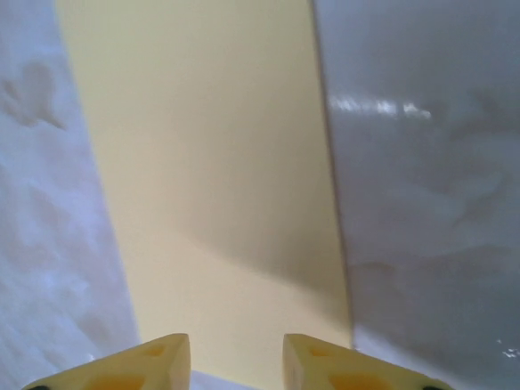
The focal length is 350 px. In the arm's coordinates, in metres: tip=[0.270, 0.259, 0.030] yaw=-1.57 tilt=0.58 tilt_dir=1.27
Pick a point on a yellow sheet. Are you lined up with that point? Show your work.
Yellow sheet: at (200, 91)
Spot straight below the gripper: (277, 308)
Gap right in the image: about -0.026 m
Gap up in the image: about 0.067 m
Image right, in the arm's axes = (cos(yaw), sin(yaw)) = (cos(-1.57), sin(-1.57)) = (0.001, -1.000)
Image up, in the arm's axes = (-sin(yaw), cos(yaw)) = (1.000, 0.001)
Move = gap right * image right + gap up * image up = -0.026 * (0.001, -1.000) + 0.067 * (1.000, 0.001) = (0.067, 0.026) m
New position = tip + move = (0.270, 0.259) + (0.067, 0.026) = (0.337, 0.285) m
Distance to move = sqrt(0.067^2 + 0.026^2) = 0.072 m
Lined up (within 0.02 m)? 0.072 >= 0.02, so no
